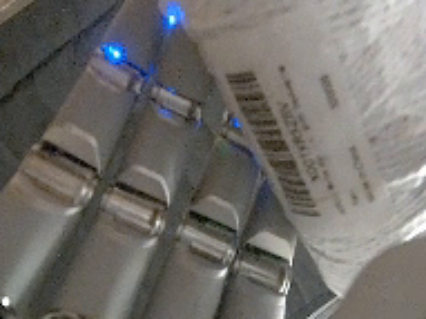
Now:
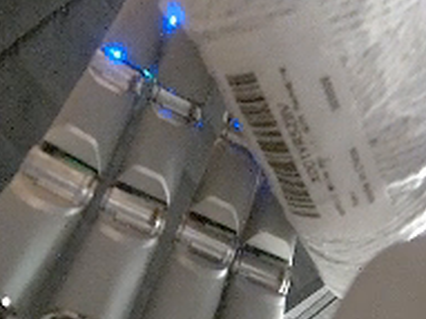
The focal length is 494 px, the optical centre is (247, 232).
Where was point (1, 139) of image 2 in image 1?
[11, 159]
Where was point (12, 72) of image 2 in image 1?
[27, 101]
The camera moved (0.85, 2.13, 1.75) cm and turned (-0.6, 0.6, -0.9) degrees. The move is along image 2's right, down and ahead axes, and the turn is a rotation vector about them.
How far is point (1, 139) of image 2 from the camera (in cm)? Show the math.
Same point in image 1: (11, 159)
Lens distortion: small, but non-square pixels can throw off triangulation
Depth by eye ≈ 80.9 cm
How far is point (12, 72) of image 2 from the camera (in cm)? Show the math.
Same point in image 1: (27, 101)
Lens distortion: small, but non-square pixels can throw off triangulation
Depth by eye ≈ 77.1 cm
